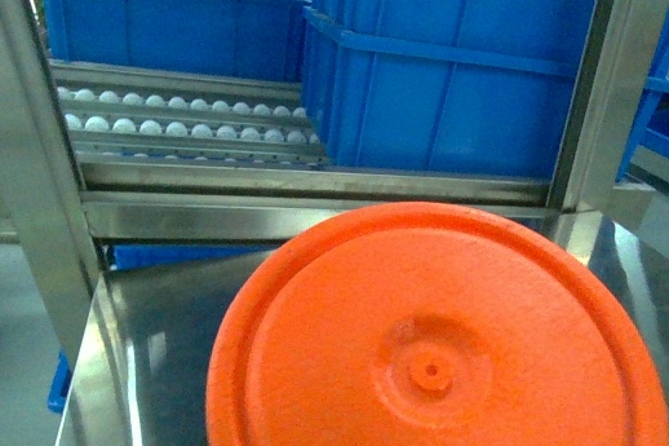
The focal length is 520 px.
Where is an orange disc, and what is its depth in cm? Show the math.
Position in the image: (435, 402)
Edges: (208, 390), (660, 390)
Size in pixels = 660 - 208 = 452 px
Real size: about 5.6 cm
Distance from the camera = focal length * real size / size in pixels = 520 * 5.6 / 452 = 6.4 cm
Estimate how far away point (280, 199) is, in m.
0.604
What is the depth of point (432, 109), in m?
0.665
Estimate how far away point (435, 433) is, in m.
0.063
